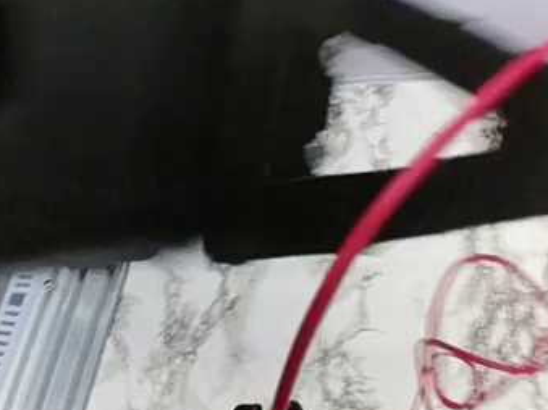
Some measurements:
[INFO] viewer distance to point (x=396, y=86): 24 in
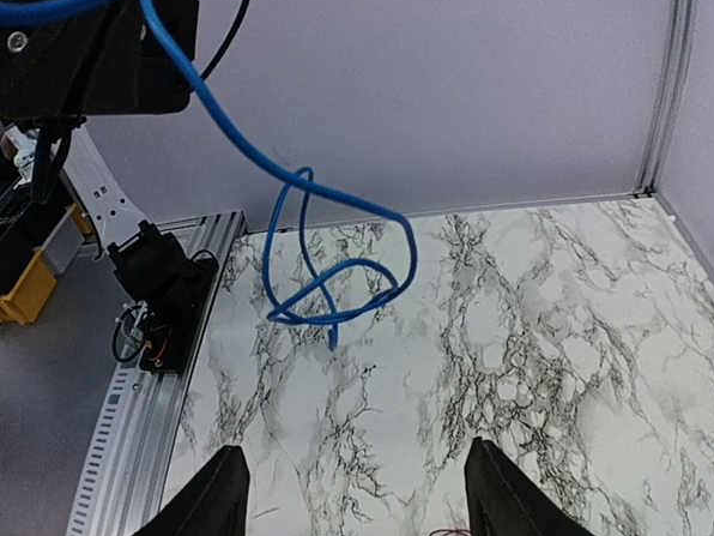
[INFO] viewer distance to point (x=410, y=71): 21 in
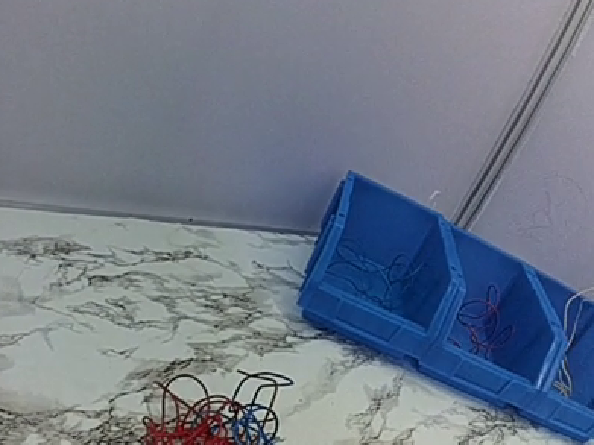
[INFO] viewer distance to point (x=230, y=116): 24 in
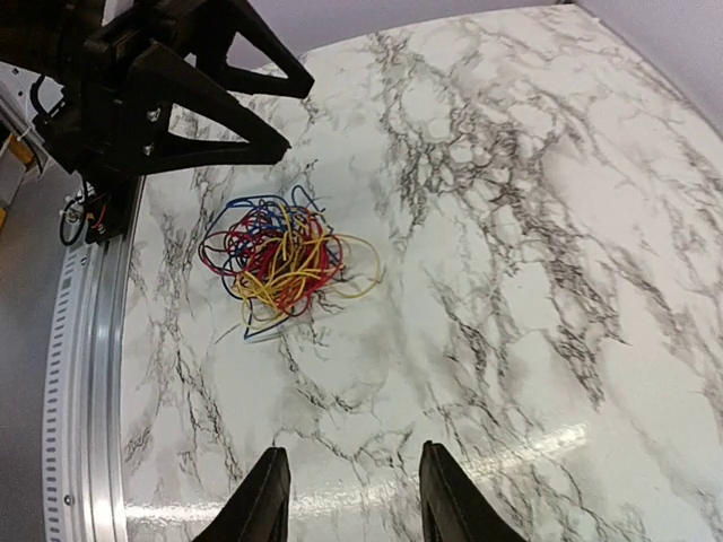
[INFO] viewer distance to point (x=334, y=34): 22 in
